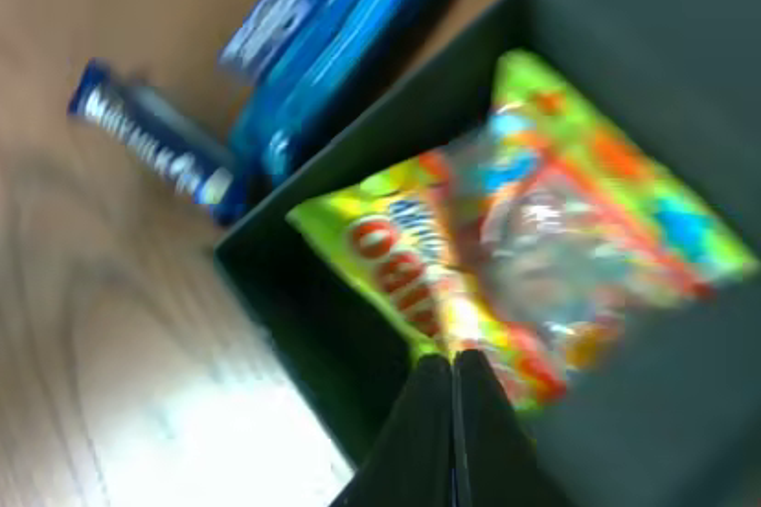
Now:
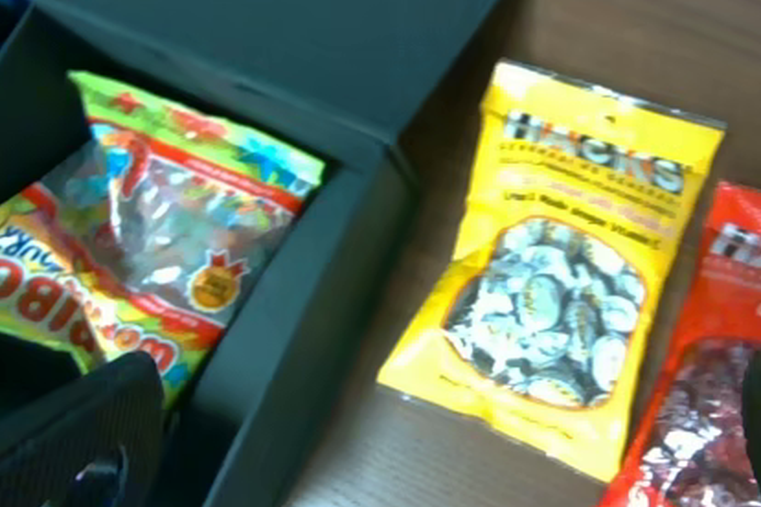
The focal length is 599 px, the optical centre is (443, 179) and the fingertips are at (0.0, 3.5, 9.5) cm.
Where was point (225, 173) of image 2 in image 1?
[626, 222]
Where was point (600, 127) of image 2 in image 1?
out of view
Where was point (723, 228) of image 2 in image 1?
out of view
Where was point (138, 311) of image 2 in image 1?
[505, 339]
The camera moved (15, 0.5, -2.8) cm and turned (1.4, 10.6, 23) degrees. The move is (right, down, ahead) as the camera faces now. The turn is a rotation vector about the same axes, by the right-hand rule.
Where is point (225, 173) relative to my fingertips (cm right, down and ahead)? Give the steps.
In image 1: (626, 222)
Lens distortion: small
Without the rotation = (626, 222) rotated by (-1.4, -10.6, -23) degrees = (518, 184)
Parallax in x = 518 - 225 = 293 px
Pixels from centre = 518 - 443 = 75 px
Depth = (focal length * move right - pixels from centre * move ahead) / parallax = (599 * 15 - 75 * (-2.8)) / 293 = (8985 - (-210)) / 293 = 9195 / 293 = 31.4 cm
Right of the camera = (x - centre x) * depth / focal length = (225 - 443) * 31.4 / 599 = -11.4 cm
Down from the camera = (y - centre y) * depth / focal length = (173 - 179) * 31.4 / 599 = -0.3 cm
From the fingertips = (right, down, depth) - fingertips = (-11.4, -0.3, 31.4) - (0.0, 3.5, 9.5) = (-11.4, -3.8, 21.9) cm
If I closed now, would that point be between the fingertips? no
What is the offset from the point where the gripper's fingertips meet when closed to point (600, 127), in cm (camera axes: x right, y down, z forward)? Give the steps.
In image 1: out of view, so can't triangulate
Depth: about 28.8 cm
Right of the camera = (x - centre x) * depth / focal length = (600 - 443) * 28.8 / 599 = 7.5 cm
Down from the camera = (y - centre y) * depth / focal length = (127 - 179) * 28.8 / 599 = -2.5 cm
From the fingertips = (right, down, depth) - fingertips = (7.5, -2.5, 28.8) - (0.0, 3.5, 9.5) = (7.5, -6.0, 19.3) cm
If I closed now, would that point be between the fingertips? no
